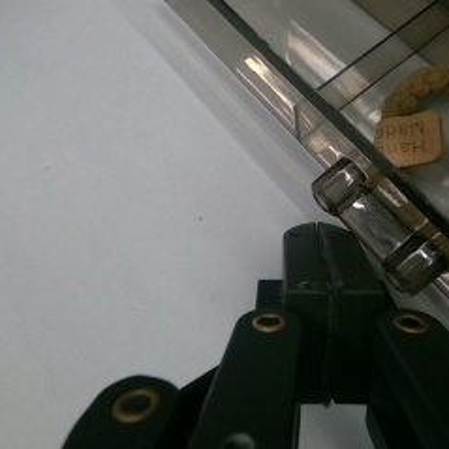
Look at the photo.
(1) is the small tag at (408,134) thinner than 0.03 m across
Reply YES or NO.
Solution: YES
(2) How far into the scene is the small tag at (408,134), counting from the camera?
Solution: 9.3 cm
